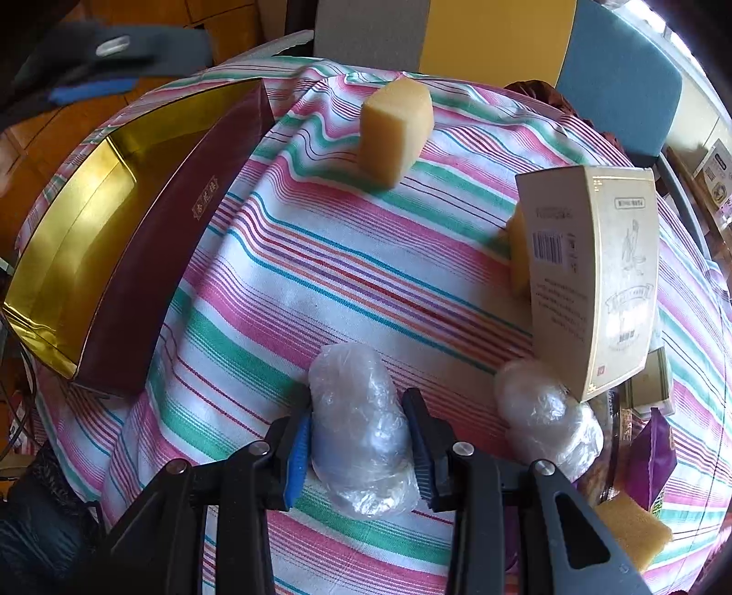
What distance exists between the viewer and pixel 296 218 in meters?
0.16

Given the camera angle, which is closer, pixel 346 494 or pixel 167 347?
pixel 346 494

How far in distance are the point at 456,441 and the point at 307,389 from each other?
0.07 metres

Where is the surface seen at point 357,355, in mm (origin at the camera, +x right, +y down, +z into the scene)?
(-1, 14, 110)

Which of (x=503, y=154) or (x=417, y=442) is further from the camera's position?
(x=503, y=154)

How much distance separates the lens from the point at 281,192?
172mm

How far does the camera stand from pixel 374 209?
0.548 feet

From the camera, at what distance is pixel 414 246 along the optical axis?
158mm

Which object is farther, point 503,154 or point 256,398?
point 503,154

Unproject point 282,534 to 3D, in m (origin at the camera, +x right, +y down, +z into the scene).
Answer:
(-0.036, 0.100, 0.099)

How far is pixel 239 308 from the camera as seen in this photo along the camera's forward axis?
5.50 inches

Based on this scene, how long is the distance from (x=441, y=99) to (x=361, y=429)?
0.32 metres

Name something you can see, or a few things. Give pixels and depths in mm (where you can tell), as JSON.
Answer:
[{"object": "striped tabletop", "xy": [348, 256], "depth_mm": 154}, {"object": "upright cream box", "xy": [594, 279], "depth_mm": 74}, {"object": "gold-lined tin", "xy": [86, 238]}, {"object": "yellow sponge", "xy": [395, 130], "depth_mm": 135}]

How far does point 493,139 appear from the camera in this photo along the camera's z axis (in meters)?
0.19

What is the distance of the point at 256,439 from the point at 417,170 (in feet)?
0.65

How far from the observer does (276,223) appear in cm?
16.3

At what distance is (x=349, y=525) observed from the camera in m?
0.10

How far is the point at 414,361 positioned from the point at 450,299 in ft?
0.13
